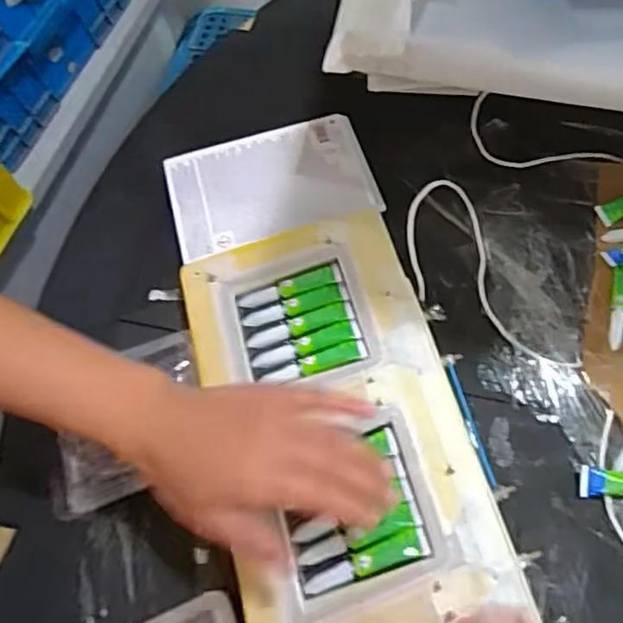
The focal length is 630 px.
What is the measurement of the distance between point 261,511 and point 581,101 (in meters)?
0.353

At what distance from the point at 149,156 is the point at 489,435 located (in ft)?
1.357

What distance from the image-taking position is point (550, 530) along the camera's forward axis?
0.463m

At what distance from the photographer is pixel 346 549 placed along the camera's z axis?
455mm

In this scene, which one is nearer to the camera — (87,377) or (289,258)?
(87,377)

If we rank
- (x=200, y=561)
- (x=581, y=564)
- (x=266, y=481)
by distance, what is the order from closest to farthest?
(x=266, y=481) < (x=581, y=564) < (x=200, y=561)

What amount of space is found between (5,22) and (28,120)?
0.126 metres

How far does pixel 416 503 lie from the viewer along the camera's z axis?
1.483 feet

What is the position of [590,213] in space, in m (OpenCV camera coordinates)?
(0.253, -0.087, 0.530)

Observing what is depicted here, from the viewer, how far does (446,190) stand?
0.543 m

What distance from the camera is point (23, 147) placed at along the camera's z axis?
0.856 m

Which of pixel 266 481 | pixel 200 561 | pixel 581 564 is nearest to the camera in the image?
pixel 266 481

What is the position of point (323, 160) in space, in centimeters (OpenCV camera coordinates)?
(1.3, -14.2, 57.5)

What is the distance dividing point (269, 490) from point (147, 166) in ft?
1.222

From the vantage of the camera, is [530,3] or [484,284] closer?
[530,3]

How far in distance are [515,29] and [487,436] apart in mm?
310

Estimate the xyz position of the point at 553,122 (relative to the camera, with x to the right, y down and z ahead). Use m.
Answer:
(0.239, -0.184, 0.565)

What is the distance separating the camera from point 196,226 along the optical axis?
56.6 cm

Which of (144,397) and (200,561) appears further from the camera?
(200,561)

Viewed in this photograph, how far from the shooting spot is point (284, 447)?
15.79 inches

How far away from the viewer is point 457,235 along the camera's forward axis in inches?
21.34

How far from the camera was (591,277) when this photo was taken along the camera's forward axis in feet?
1.680

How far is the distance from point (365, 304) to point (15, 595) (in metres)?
0.309
